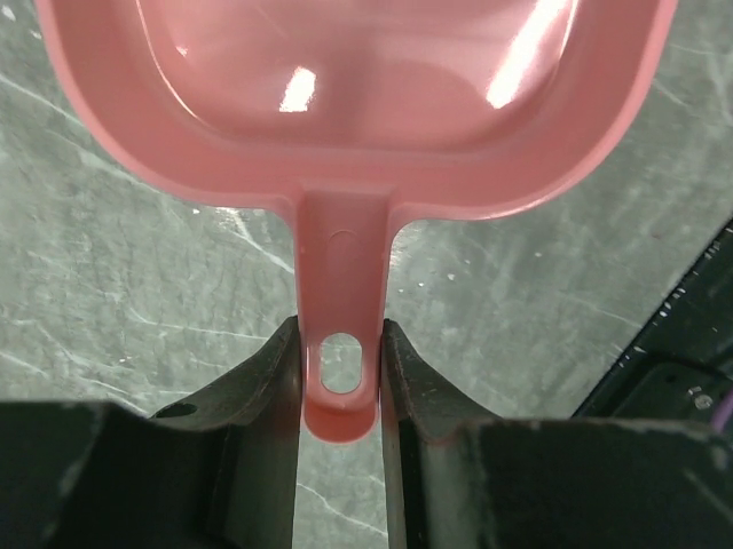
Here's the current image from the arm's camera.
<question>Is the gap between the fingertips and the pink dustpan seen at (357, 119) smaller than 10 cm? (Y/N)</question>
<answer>Y</answer>
